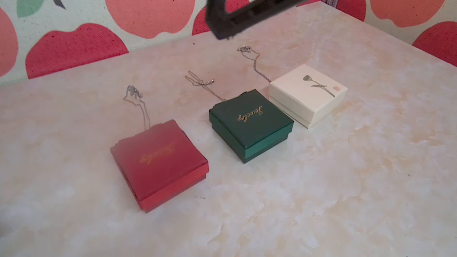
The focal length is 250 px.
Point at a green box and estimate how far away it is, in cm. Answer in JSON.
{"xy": [252, 125], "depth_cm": 32.9}
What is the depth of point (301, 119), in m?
0.381
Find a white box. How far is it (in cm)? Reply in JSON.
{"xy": [306, 94], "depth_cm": 37.8}
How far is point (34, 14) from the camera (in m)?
0.418
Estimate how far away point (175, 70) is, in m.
0.468
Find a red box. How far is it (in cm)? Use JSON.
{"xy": [160, 162], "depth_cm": 28.5}
